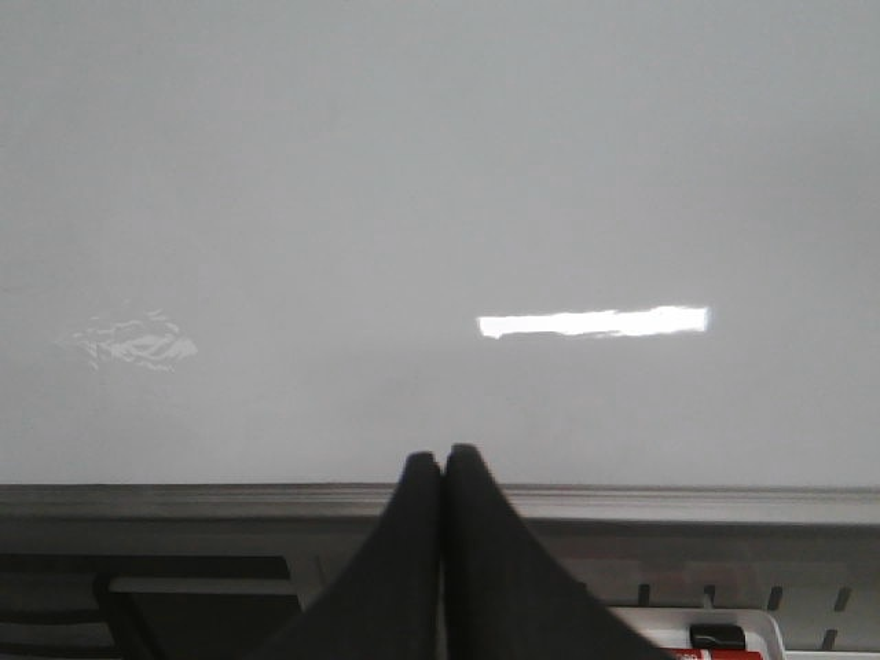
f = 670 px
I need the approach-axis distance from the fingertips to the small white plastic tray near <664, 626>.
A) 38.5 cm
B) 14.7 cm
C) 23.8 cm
C)

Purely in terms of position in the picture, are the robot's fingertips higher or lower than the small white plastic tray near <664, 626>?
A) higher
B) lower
A)

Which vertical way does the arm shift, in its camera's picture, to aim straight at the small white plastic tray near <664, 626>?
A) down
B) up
A)

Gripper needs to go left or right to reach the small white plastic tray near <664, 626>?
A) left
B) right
B)

